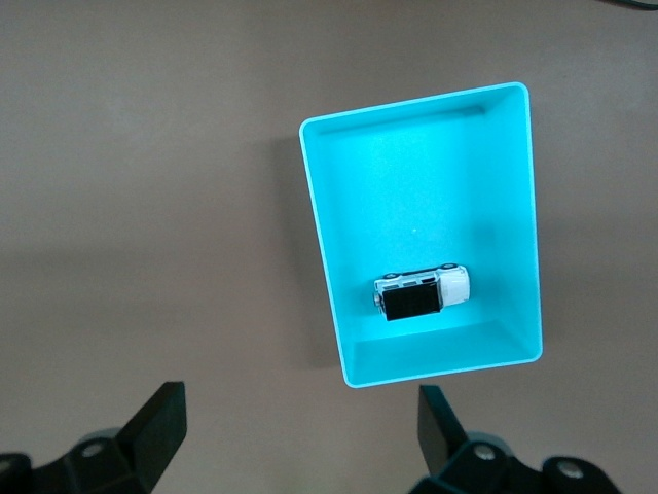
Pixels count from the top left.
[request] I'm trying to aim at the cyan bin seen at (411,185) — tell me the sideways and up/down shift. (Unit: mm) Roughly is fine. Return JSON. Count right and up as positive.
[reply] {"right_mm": 119, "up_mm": 100}
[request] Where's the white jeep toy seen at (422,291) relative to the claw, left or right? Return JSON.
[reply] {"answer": "right"}
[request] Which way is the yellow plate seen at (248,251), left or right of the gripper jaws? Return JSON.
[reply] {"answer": null}
